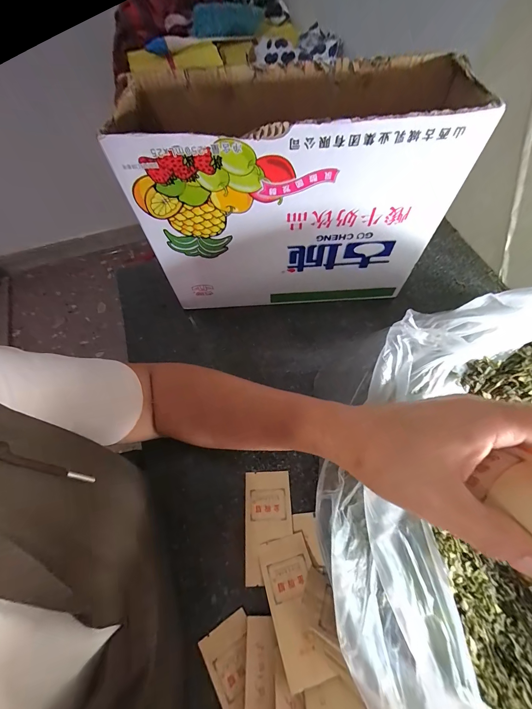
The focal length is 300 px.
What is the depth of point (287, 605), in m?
0.282
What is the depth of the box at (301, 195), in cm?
38.2
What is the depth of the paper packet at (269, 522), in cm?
33.1
